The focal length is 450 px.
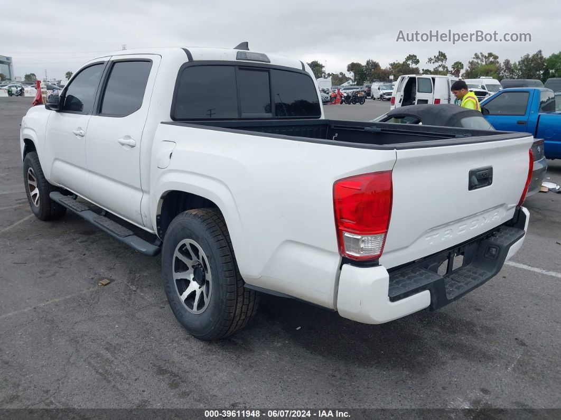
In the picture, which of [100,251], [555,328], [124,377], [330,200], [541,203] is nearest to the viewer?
[330,200]

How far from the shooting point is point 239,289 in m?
2.80

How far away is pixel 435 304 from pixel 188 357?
159 cm

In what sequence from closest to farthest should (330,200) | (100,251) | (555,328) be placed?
(330,200) < (555,328) < (100,251)

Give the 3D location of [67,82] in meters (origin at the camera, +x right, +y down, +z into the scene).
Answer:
(-2.37, -1.42, 4.99)

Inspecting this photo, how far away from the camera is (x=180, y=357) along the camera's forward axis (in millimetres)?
2938

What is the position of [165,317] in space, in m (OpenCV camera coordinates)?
(-0.89, 0.83, 3.46)

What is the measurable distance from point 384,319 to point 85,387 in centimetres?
178

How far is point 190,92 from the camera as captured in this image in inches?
141

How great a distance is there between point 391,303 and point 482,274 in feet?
3.49

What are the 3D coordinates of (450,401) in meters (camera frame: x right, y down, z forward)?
(0.98, 1.10, 2.57)

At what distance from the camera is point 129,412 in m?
2.44

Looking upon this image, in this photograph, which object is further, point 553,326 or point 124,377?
point 553,326

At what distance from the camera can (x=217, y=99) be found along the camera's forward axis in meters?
3.76

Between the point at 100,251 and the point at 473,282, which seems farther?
the point at 100,251

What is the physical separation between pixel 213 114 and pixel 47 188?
9.32 feet

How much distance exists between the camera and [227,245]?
2797 millimetres

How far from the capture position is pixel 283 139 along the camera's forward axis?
242 cm

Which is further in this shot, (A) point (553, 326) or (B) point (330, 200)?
(A) point (553, 326)

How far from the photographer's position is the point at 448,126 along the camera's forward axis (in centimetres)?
616

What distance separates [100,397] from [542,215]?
640 centimetres

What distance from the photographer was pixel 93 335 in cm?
319

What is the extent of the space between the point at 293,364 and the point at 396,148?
156cm
